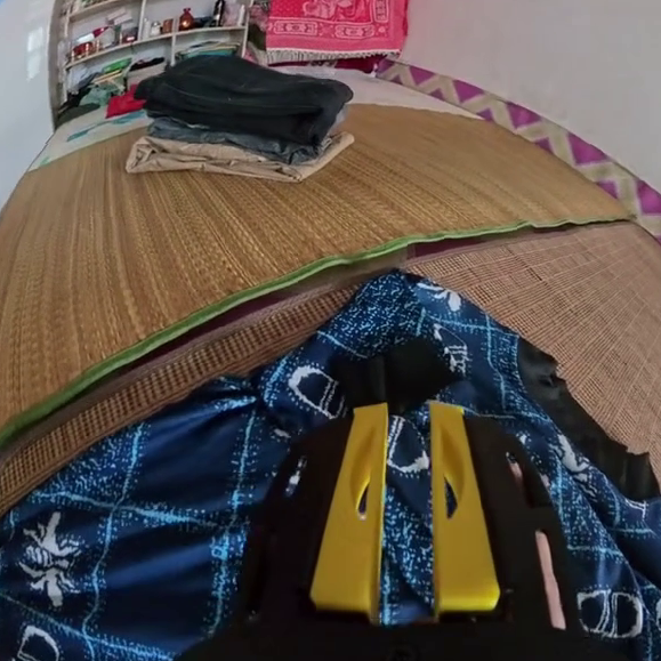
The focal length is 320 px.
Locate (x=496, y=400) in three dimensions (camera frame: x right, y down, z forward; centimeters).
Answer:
(15.1, 6.0, 26.5)

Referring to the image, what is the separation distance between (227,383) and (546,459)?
0.276 metres

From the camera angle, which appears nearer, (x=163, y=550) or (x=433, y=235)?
(x=163, y=550)

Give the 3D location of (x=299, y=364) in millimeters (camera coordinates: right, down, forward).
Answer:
(-27, 28, 280)

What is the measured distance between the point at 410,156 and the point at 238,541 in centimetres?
80.3

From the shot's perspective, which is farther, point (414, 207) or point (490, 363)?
point (414, 207)

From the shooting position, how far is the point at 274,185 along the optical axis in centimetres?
53.3

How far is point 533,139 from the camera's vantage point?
1259 mm

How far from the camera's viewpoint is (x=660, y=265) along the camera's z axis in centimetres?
68.9

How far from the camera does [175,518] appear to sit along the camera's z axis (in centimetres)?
20.1

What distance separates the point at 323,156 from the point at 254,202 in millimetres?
206

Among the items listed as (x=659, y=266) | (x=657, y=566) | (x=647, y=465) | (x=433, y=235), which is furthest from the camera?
(x=659, y=266)

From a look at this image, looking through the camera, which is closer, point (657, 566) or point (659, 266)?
point (657, 566)

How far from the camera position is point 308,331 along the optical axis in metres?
0.329

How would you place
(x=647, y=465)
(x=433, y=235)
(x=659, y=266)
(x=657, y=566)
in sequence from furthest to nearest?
1. (x=659, y=266)
2. (x=433, y=235)
3. (x=647, y=465)
4. (x=657, y=566)

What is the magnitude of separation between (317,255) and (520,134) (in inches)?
61.64

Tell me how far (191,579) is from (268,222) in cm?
41.9

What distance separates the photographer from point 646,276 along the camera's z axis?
0.589 m

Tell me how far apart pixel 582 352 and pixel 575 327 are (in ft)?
0.170

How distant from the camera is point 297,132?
0.497 meters

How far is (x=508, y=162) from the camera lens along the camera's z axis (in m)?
0.877

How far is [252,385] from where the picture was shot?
0.266 m

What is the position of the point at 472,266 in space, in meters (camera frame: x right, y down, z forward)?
(0.199, -0.100, 0.442)
